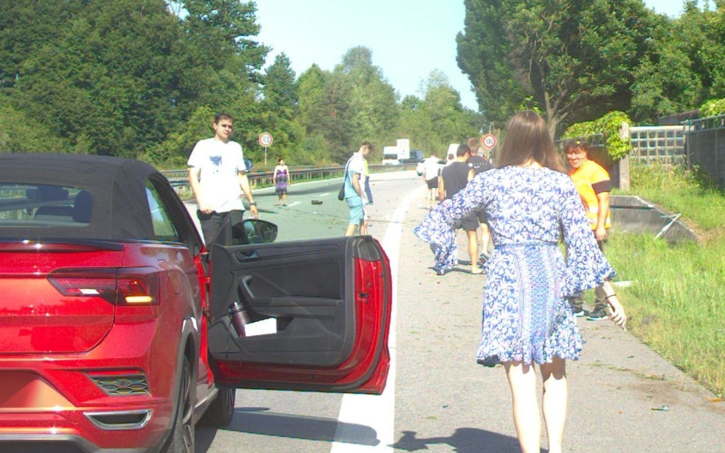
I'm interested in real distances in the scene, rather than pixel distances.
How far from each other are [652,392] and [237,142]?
28.7 ft

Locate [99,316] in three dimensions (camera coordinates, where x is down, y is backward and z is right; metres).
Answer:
(0.36, -8.41, -1.06)

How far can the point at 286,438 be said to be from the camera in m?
11.2

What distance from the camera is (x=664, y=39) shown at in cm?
5545

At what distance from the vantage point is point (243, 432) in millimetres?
11557

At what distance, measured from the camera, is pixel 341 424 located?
38.8ft

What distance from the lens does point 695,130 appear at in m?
47.4

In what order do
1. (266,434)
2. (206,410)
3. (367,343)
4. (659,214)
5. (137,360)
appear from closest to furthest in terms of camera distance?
(137,360), (206,410), (367,343), (266,434), (659,214)

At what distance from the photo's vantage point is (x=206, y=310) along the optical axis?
9.42 metres

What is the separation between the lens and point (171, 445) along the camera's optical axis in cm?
855

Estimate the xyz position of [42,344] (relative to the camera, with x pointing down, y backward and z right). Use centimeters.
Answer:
(47, -839, -129)

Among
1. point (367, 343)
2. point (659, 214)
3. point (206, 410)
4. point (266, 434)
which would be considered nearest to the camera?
point (206, 410)

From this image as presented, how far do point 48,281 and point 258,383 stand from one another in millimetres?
2982

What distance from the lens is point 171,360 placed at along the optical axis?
855cm

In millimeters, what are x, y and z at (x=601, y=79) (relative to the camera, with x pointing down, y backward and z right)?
(-4410, -62222, 7208)

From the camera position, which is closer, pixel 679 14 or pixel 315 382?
pixel 315 382

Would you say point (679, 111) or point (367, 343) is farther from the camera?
point (679, 111)

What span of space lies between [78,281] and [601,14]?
46.6m

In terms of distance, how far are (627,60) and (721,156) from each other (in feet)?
35.6

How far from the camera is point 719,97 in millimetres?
51927

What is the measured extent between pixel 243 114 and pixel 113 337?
13097 mm

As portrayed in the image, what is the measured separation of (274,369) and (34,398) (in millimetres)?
2698

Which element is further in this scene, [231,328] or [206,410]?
[231,328]
